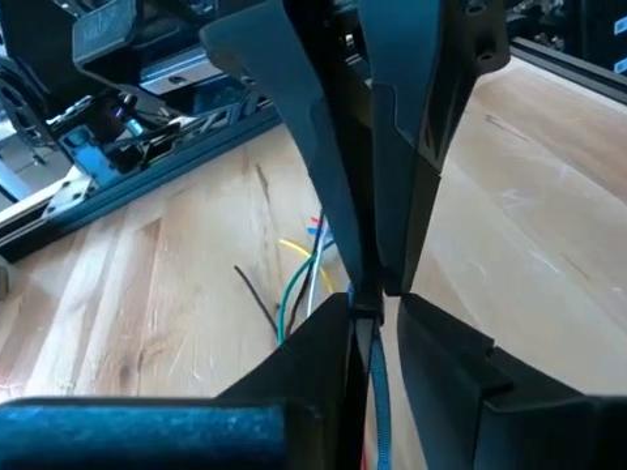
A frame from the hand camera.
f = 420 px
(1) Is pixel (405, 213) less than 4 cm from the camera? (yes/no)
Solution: no
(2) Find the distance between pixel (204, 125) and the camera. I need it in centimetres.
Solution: approximately 42.5 cm
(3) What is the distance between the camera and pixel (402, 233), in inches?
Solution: approximately 4.1 in
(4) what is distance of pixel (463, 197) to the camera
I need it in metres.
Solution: approximately 0.234 m
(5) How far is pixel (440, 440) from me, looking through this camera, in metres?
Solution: approximately 0.072 m
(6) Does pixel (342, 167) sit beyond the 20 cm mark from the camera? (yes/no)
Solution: no
